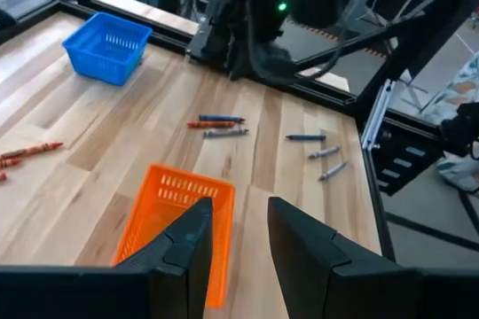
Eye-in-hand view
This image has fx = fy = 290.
| the orange crayon at (x=47, y=146) L/R of the gripper | Left |
| the orange basket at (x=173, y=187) left/right of gripper | Left |
| sideways offset of the blue crayon at (x=204, y=116) from fingertips | 36 millimetres left |
| the blue crayon at (x=204, y=116) depth value | 532 millimetres |
